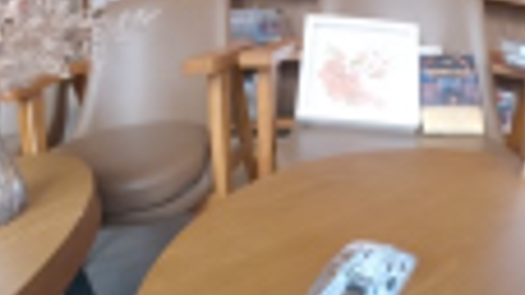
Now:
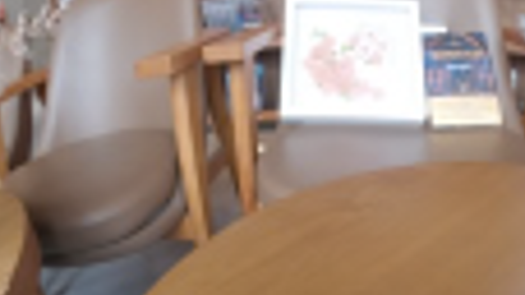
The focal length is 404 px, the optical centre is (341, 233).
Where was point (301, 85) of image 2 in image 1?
[315, 92]
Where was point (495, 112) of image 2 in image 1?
[478, 123]
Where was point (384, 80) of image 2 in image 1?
[385, 92]
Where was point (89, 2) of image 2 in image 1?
[129, 5]
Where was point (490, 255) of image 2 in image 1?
[444, 203]
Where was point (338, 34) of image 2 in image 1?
[348, 51]
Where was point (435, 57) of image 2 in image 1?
[429, 74]
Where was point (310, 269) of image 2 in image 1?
[319, 203]
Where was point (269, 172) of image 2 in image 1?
[285, 157]
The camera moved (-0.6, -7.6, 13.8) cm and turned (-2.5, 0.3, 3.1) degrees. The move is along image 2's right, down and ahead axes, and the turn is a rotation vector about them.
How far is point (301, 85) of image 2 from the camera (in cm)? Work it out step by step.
Same point in image 1: (315, 92)
Lens distortion: too large to triangulate
Depth ≈ 78.2 cm
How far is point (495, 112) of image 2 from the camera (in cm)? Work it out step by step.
Same point in image 1: (478, 123)
Lens distortion: too large to triangulate
Depth ≈ 77.1 cm
